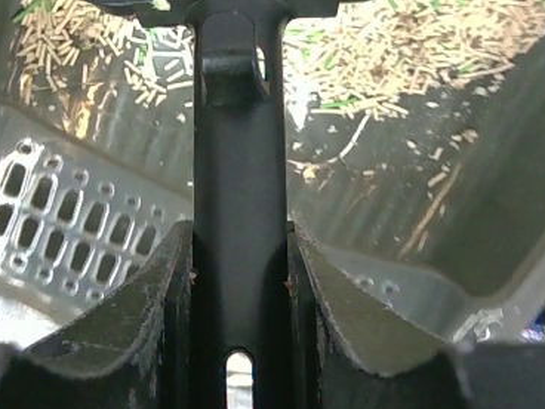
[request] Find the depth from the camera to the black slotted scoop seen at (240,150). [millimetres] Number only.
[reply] 135
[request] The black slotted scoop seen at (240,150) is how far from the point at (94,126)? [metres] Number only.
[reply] 0.147
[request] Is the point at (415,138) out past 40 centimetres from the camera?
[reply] no
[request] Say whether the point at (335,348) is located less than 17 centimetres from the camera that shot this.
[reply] yes
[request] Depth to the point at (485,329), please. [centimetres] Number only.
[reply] 21.9
